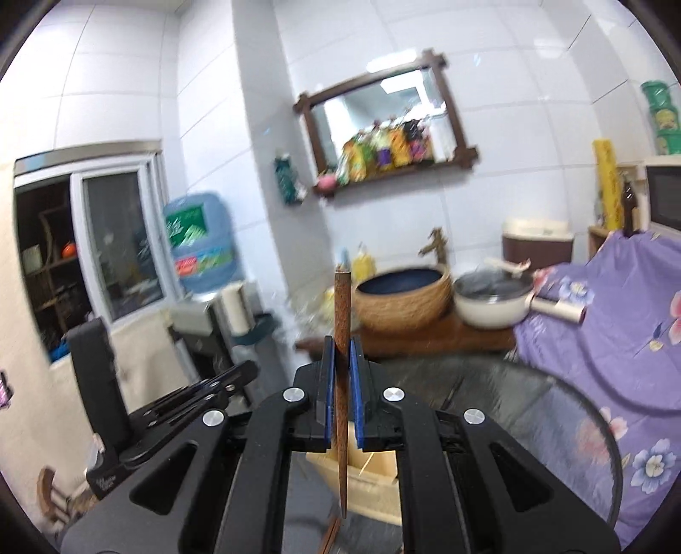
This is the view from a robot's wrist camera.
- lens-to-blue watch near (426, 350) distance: no blue watch in this image
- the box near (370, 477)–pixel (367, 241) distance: 1100 mm
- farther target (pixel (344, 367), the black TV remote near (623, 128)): not found
